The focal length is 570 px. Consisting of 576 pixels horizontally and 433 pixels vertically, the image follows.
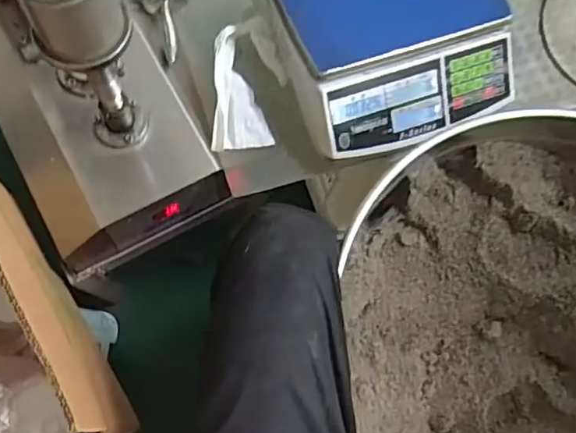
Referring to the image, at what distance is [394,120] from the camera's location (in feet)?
2.46

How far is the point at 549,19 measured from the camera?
913 millimetres

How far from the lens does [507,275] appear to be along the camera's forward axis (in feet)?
2.47

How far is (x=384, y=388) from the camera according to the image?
766 millimetres

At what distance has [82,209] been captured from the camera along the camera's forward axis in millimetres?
732

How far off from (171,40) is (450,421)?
644 millimetres

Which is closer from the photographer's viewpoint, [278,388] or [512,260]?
[278,388]

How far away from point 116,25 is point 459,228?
47.8 cm

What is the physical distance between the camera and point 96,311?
1021mm

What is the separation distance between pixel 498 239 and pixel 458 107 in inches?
7.12

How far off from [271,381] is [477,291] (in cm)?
38.8

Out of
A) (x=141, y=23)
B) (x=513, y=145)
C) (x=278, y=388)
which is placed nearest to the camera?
(x=278, y=388)

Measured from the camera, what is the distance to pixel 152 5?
83.6 cm

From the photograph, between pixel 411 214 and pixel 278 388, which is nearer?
pixel 278 388

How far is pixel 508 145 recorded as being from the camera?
72.2 centimetres

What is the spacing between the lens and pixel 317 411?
1.588 ft

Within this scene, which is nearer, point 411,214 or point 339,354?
point 339,354

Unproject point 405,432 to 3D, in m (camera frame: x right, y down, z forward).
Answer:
(0.152, 0.281, 0.747)

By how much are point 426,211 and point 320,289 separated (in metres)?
0.28

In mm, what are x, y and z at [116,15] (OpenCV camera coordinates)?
(-173, -202, 568)

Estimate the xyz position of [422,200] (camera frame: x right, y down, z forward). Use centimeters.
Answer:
(17.0, -1.9, 74.0)

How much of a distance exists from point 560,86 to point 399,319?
1.388 feet

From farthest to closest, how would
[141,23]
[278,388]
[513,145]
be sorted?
[141,23], [513,145], [278,388]
